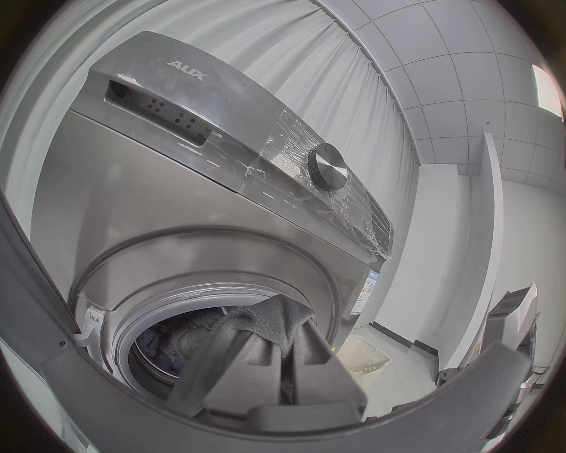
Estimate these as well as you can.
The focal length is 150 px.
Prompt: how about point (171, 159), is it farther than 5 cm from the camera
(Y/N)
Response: Y

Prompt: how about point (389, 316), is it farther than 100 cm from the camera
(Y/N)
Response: Y

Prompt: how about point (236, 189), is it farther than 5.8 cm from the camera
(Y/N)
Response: Y

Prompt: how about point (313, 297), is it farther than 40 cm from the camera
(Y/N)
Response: N

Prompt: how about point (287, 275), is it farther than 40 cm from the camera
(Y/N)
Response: N

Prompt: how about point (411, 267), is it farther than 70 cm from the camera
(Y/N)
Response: Y

